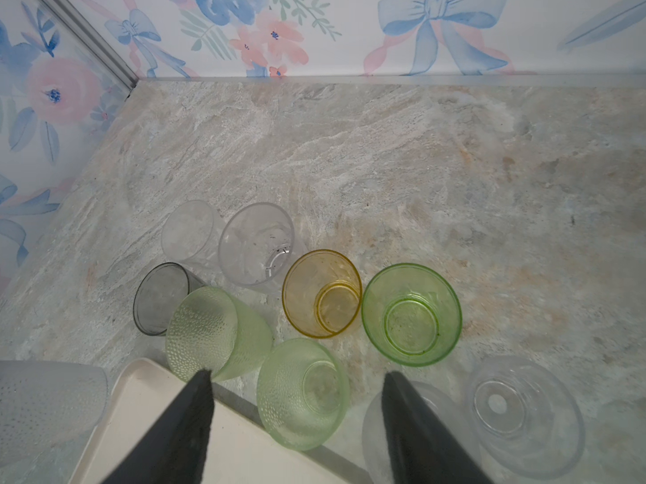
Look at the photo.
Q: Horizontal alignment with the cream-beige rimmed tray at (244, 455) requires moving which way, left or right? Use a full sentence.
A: The side of the gripper that the cream-beige rimmed tray at (244, 455) is on is the left.
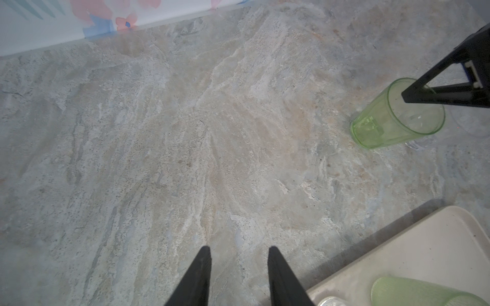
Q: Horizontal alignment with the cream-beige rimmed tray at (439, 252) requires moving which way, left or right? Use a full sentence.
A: The side of the gripper that the cream-beige rimmed tray at (439, 252) is on is the right.
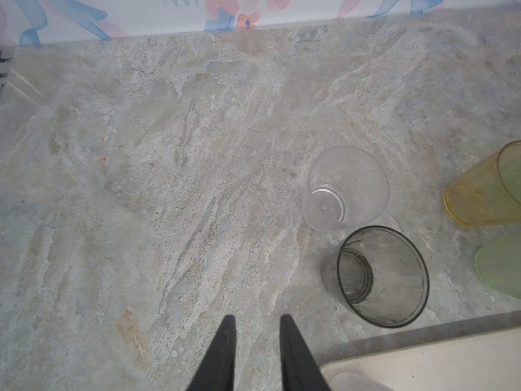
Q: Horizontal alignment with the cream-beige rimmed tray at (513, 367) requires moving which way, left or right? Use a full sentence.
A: The side of the gripper that the cream-beige rimmed tray at (513, 367) is on is the right.
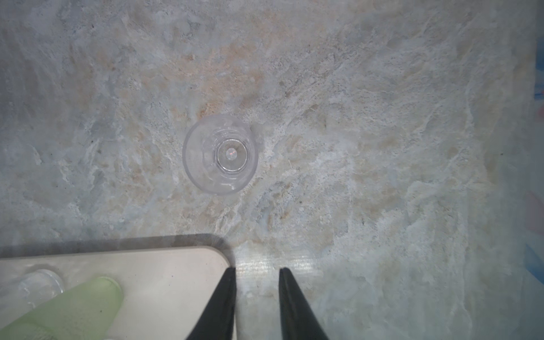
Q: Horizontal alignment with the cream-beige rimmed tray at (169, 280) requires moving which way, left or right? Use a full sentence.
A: The side of the gripper that the cream-beige rimmed tray at (169, 280) is on is the left.
